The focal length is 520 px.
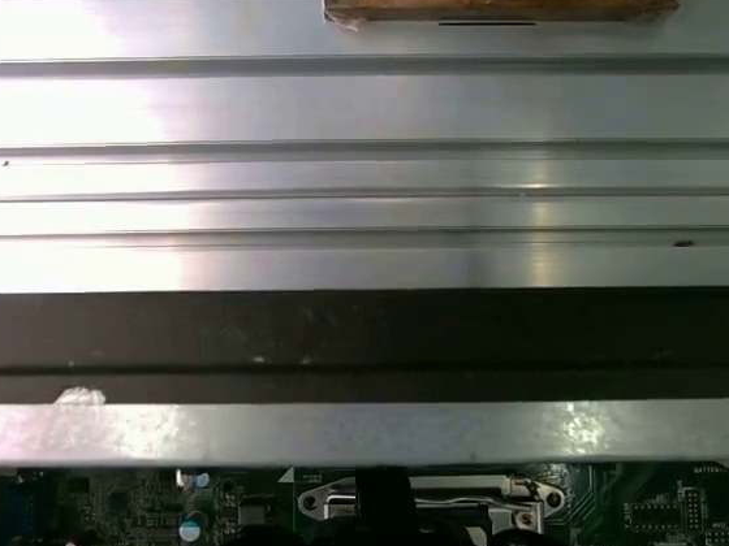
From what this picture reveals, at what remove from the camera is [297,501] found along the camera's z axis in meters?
0.196

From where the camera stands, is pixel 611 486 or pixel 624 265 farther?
pixel 624 265

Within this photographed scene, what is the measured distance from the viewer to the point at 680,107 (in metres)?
0.242

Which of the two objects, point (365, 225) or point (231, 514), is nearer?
point (231, 514)

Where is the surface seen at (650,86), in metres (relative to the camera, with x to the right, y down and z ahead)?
(0.131, -0.086, 0.241)

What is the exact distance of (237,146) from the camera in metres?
0.235

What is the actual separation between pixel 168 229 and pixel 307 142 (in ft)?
0.247

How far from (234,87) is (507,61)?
0.125m

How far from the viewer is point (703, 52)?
24.2 centimetres

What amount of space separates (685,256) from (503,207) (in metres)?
0.087

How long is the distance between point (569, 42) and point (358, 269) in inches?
5.61

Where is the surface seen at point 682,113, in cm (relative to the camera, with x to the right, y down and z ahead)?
(14.6, -7.3, 24.1)

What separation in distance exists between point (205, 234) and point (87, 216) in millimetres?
53

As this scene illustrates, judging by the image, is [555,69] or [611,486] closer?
[611,486]

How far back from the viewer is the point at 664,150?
0.244m

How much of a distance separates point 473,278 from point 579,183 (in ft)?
0.219

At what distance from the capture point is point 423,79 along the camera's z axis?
0.783 feet

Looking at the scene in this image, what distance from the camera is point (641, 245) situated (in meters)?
0.242

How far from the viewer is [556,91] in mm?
240

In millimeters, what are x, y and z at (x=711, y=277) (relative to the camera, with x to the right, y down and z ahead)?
(159, 2, 238)

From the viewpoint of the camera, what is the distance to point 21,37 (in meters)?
0.235
